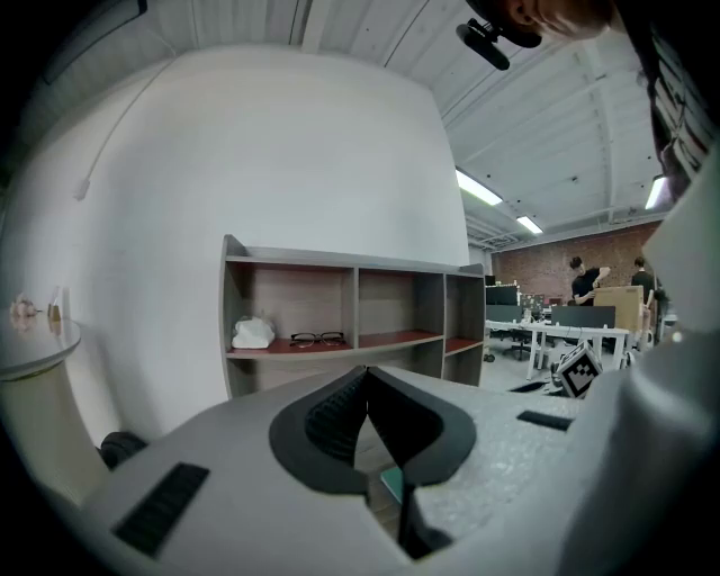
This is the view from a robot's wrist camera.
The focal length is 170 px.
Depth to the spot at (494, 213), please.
roughly 2.883 m

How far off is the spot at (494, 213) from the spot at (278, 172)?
roughly 4.065 m

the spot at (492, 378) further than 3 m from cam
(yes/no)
no

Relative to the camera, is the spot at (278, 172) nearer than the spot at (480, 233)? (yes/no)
yes

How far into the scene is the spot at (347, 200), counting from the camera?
roughly 0.548 m

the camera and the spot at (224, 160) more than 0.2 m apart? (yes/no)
yes

